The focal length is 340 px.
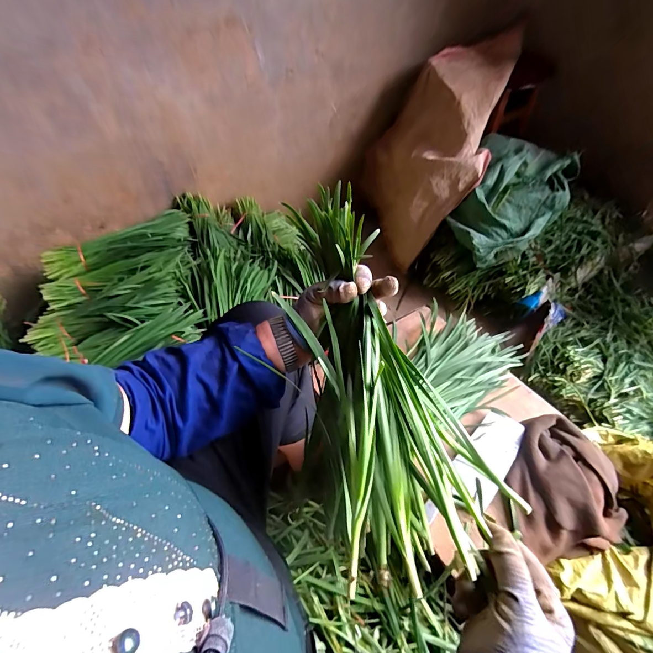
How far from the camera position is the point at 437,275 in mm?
1159

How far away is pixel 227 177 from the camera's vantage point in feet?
4.144

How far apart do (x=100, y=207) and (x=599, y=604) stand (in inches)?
59.30

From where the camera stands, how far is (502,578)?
0.285 metres

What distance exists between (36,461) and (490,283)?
3.783 ft

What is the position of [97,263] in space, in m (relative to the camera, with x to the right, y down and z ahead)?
(-0.676, -0.185, 1.002)

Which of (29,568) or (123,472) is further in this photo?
(123,472)

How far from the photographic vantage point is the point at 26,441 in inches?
7.75

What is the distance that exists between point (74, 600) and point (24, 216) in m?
1.290

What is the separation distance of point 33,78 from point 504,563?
133.8cm

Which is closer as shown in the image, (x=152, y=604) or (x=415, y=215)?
(x=152, y=604)

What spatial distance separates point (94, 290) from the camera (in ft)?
3.147

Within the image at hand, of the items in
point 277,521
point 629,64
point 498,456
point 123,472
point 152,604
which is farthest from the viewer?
point 629,64

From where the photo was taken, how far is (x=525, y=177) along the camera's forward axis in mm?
1038

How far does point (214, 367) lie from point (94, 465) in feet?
0.616

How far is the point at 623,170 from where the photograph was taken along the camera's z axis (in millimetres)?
1205

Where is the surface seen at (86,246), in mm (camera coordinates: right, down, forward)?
(-713, -237, 1008)

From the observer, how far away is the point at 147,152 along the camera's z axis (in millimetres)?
1034

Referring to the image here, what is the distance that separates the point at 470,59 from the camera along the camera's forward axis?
44.82 inches

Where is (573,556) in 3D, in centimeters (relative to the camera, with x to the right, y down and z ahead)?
(38.1, 35.4, 52.3)

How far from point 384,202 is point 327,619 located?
49.99 inches

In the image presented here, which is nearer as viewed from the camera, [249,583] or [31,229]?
[249,583]

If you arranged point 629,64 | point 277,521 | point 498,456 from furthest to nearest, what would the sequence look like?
point 629,64
point 277,521
point 498,456
